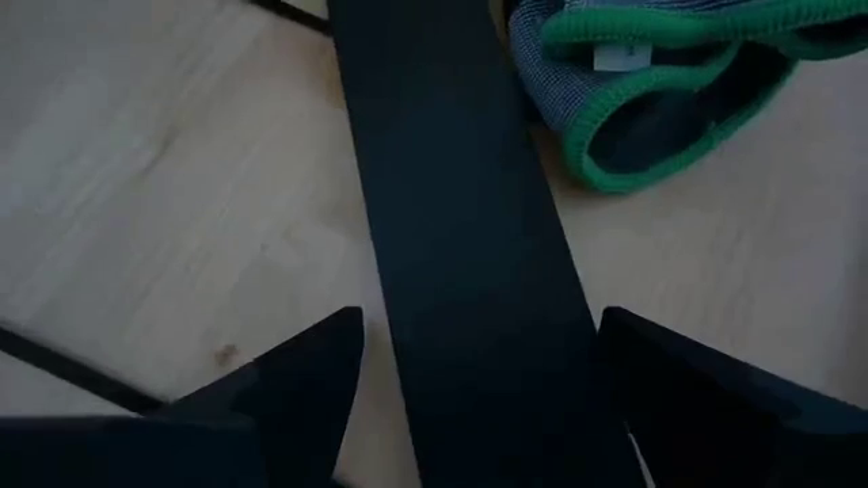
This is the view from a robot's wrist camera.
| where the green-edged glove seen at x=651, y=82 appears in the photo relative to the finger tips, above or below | above |
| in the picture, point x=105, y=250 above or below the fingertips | above |
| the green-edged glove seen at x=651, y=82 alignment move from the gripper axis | 4.3 centimetres right, then 5.5 centimetres up |
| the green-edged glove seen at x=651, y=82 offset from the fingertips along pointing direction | 2.1 centimetres |
